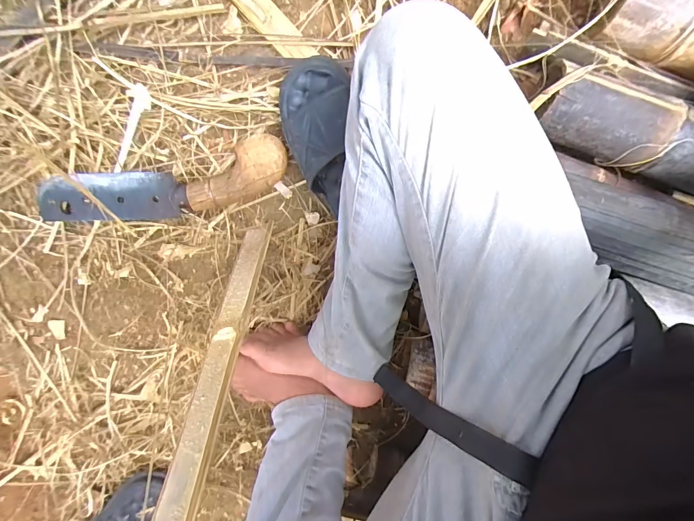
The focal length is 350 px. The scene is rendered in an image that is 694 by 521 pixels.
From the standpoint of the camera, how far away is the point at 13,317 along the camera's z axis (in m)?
0.588

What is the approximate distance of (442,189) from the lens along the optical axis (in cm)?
29.1

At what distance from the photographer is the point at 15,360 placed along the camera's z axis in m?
0.596

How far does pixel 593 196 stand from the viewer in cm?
40.1

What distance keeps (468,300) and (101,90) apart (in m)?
0.589

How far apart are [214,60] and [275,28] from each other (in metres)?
0.098

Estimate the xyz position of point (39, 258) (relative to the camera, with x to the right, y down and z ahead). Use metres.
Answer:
(-0.499, -0.003, 0.563)

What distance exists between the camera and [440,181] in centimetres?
28.9

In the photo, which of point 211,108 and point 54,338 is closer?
point 211,108

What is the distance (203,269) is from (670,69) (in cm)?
68.9

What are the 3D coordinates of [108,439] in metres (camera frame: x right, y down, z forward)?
(-0.411, 0.309, 0.599)

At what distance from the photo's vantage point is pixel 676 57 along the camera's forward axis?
425mm

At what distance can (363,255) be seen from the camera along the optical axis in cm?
37.4

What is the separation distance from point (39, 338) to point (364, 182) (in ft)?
2.066

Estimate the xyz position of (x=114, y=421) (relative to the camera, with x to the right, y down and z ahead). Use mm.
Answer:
(-388, 267, 578)

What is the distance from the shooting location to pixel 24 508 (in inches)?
26.23

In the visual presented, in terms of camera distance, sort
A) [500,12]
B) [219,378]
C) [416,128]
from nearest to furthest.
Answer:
1. [416,128]
2. [219,378]
3. [500,12]

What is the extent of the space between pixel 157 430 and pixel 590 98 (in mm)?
808

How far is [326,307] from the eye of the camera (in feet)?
1.547

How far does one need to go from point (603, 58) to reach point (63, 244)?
2.612 ft

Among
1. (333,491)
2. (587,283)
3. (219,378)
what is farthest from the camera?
(333,491)

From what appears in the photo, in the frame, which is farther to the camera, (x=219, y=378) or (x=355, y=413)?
(x=355, y=413)

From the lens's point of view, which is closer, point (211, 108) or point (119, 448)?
point (211, 108)
